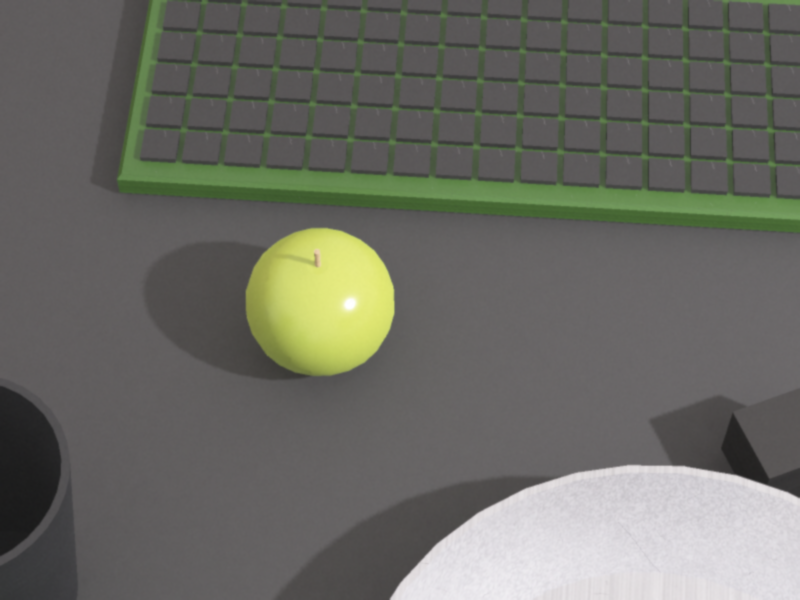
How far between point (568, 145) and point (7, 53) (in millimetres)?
272

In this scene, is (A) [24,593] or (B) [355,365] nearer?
(A) [24,593]

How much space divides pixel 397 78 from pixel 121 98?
0.427ft

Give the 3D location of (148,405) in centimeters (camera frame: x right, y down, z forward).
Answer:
(-10.6, 4.5, 79.5)

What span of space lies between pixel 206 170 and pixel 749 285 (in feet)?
0.810

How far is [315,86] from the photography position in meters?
0.868

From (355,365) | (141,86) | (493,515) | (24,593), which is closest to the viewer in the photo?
(24,593)

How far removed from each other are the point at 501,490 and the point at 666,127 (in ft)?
0.631

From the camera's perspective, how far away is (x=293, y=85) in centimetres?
86.5

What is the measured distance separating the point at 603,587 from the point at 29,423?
23.5 cm

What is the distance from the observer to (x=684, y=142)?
2.796 feet

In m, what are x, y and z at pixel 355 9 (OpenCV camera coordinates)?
(-0.021, -0.138, 0.892)

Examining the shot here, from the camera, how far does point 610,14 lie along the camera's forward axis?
2.913 feet

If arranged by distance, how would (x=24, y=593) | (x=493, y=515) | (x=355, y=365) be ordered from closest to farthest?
(x=24, y=593) → (x=493, y=515) → (x=355, y=365)

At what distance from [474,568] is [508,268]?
161 millimetres

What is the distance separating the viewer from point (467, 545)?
0.718 meters

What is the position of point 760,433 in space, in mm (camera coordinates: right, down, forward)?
(145, 54, 753)

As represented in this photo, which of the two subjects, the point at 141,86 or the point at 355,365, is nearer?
the point at 355,365

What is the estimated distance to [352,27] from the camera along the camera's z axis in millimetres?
883

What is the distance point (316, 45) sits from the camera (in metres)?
0.879

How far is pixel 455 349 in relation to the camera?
810 millimetres

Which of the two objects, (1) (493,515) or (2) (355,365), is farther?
(2) (355,365)

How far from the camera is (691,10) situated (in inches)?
35.02
